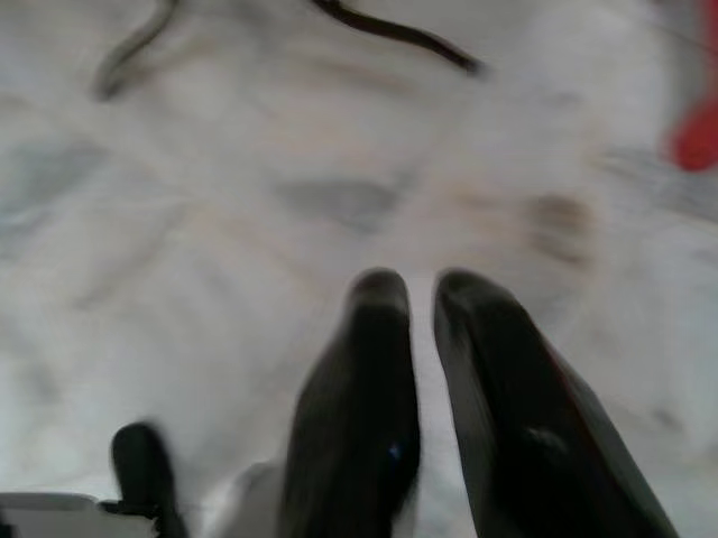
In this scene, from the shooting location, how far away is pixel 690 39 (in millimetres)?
740

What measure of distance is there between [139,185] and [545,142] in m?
0.68

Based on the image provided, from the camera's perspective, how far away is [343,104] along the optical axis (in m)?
0.77

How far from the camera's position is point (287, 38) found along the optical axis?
795mm

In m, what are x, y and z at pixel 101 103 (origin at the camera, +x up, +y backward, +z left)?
(0.292, -0.805, 0.464)

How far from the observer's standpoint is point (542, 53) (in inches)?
29.72

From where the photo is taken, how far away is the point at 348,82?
0.77 meters

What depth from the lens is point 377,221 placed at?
715 millimetres

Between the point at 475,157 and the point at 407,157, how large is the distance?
109 millimetres

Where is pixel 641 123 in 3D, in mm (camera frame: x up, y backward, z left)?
(231, -726, -457)

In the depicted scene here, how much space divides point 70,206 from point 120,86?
9.27 inches

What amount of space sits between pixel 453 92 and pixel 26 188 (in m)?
0.76

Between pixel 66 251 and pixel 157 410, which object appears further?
pixel 66 251

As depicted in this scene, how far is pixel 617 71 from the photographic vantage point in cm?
74.2

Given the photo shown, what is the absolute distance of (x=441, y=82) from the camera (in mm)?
762

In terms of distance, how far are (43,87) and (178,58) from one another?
0.26 metres

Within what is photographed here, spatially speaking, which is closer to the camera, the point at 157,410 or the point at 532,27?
the point at 157,410

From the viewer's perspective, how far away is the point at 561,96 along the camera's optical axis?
29.13 inches

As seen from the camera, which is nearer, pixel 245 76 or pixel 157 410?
pixel 157 410

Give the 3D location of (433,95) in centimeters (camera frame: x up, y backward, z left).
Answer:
(28.7, -75.8, -12.6)

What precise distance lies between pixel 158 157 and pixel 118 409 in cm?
41.4
